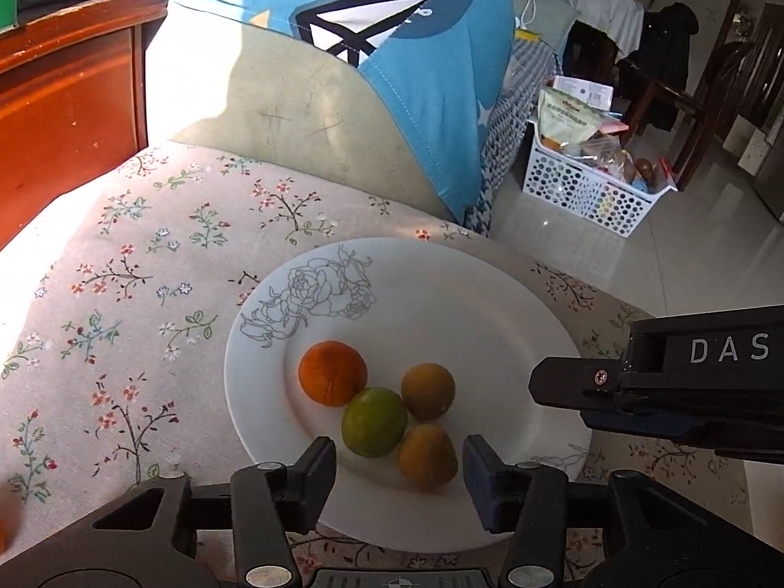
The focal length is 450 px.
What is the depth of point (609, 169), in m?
1.04
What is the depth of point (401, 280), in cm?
29.1
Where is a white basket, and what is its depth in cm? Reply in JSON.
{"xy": [593, 195], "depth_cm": 110.4}
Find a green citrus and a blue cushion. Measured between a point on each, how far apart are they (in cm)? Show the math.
Green citrus: pixel (374, 422), depth ≈ 19.6 cm
Blue cushion: pixel (341, 15), depth ≈ 25.9 cm
Gap across the image ≈ 27.1 cm
Depth gap = 25.9 − 19.6 = 6.3 cm
Total distance = √(gap across the image² + depth gap²) = √(27.1² + 6.3²) = 27.8 cm
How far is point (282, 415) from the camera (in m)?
0.21
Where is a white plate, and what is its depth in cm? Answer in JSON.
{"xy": [461, 308], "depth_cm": 28.7}
